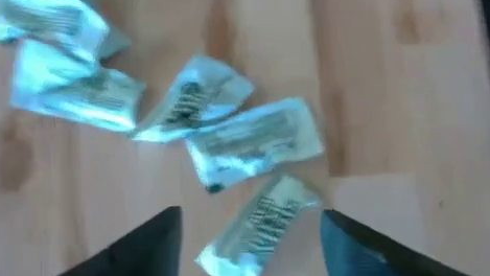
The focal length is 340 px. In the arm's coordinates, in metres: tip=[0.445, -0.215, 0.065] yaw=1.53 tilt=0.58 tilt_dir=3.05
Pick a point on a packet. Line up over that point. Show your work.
Packet: pixel (234, 258)
Spot straight below the gripper: (246, 233)
Error right in the picture ≈ -0.006 m
Error up in the picture ≈ -0.010 m
Picture right, in the arm's axes = (cos(yaw), sin(yaw)) = (cos(1.53), sin(1.53)) = (0.041, 0.999)
Picture up, in the arm's axes = (-sin(yaw), cos(yaw)) = (-0.999, 0.041)
Move = error right × picture right + error up × picture up = -0.006 × (0.041, 0.999) + (-0.010) × (-0.999, 0.041) = (0.010, -0.006) m
Target = tip + move = (0.445, -0.215) + (0.010, -0.006) = (0.455, -0.221) m
Distance to move = √(0.010² + (-0.006)²) = 0.012 m
Lined up to begin with (within 0.02 m)? 0.012 < 0.02, so yes
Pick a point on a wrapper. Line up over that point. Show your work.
Wrapper: pixel (210, 90)
Spot straight below the gripper: (246, 233)
Error right in the picture ≈ -0.017 m
Error up in the picture ≈ 0.070 m
Picture right, in the arm's axes = (cos(yaw), sin(yaw)) = (cos(1.53), sin(1.53)) = (0.041, 0.999)
Picture up, in the arm's axes = (-sin(yaw), cos(yaw)) = (-0.999, 0.041)
Move = error right × picture right + error up × picture up = -0.017 × (0.041, 0.999) + 0.070 × (-0.999, 0.041) = (-0.071, -0.014) m
Target = tip + move = (0.445, -0.215) + (-0.071, -0.014) = (0.374, -0.229) m
Distance to move = √((-0.071)² + (-0.014)²) = 0.072 m
Lined up to begin with (within 0.02 m)? 0.072 ≥ 0.02, so no
